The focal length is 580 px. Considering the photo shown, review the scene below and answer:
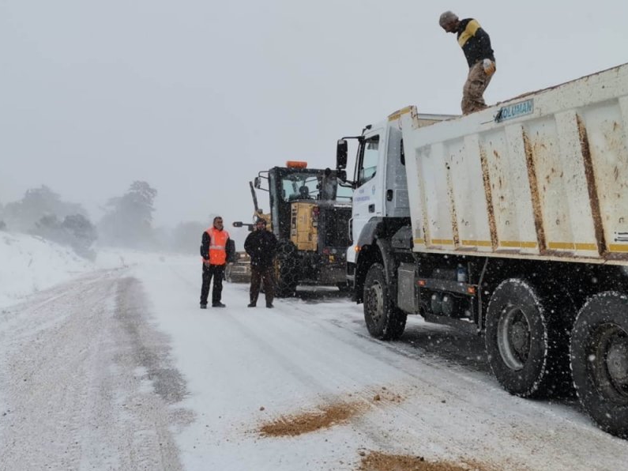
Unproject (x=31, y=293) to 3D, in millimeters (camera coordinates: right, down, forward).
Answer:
(-6848, 1401, 15035)

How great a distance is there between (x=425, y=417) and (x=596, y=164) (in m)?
2.38

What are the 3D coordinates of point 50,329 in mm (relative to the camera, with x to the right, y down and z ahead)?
(-3903, 1399, 9181)

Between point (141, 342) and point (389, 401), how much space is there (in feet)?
14.0

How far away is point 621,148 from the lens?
400 cm

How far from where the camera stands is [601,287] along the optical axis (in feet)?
14.8

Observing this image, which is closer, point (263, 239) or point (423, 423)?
point (423, 423)

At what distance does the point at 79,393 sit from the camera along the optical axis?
5558 millimetres

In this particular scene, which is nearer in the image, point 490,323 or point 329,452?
point 329,452

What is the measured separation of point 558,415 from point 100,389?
4113mm

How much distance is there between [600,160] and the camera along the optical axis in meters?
4.21

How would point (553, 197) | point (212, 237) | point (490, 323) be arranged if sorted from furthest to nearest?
point (212, 237), point (490, 323), point (553, 197)

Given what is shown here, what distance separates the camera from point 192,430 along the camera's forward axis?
4.47m

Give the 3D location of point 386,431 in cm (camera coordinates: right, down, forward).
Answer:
(54, 143, 429)

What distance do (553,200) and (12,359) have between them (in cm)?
620

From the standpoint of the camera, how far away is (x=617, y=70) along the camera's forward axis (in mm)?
3949

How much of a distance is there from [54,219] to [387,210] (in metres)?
54.7

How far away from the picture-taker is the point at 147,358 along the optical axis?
7092 millimetres

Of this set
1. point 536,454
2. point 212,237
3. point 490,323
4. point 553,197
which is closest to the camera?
point 536,454

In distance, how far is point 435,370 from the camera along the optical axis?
6.31m

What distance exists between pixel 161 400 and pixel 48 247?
35125 millimetres

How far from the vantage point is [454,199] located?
6335 millimetres

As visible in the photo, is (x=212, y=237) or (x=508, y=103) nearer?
(x=508, y=103)
